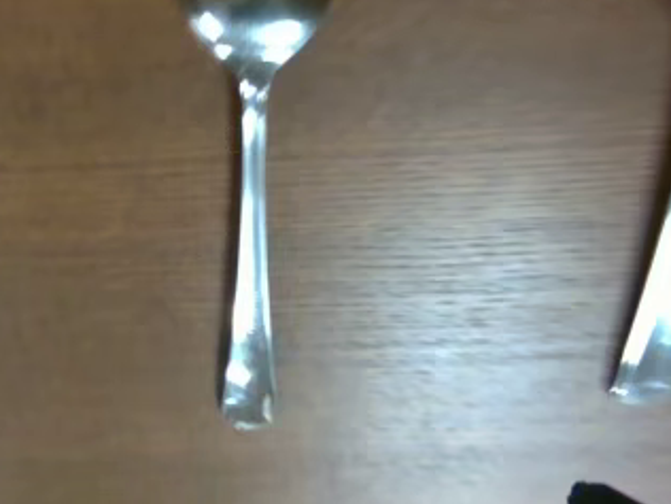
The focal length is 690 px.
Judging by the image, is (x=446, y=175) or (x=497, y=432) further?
(x=497, y=432)

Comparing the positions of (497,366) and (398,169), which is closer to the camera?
(398,169)

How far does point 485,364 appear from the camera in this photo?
9.78 inches

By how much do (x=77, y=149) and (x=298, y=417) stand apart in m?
0.12

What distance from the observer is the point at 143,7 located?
17.8 centimetres

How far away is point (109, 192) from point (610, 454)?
20.8 centimetres

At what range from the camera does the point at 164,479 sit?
0.25 metres

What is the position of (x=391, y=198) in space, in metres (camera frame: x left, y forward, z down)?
(-0.016, 0.214, -0.016)

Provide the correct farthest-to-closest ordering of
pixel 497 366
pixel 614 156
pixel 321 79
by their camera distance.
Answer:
1. pixel 497 366
2. pixel 614 156
3. pixel 321 79

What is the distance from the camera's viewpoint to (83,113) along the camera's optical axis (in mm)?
186

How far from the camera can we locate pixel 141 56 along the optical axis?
7.20 inches

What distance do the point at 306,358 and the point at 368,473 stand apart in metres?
0.06

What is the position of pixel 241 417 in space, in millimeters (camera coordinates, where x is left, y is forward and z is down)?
(34, 241, 59)

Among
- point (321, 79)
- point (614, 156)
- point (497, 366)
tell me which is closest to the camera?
point (321, 79)

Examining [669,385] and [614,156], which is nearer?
[614,156]

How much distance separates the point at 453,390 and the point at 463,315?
3.0cm

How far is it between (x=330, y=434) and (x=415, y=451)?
1.32 inches

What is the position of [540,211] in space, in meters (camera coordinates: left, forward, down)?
(-0.062, 0.225, -0.012)

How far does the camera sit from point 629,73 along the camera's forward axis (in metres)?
0.21

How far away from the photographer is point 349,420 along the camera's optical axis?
25.0 centimetres

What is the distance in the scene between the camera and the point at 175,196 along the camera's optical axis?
7.96 inches

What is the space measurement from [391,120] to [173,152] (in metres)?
0.06

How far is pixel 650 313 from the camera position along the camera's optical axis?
246 millimetres
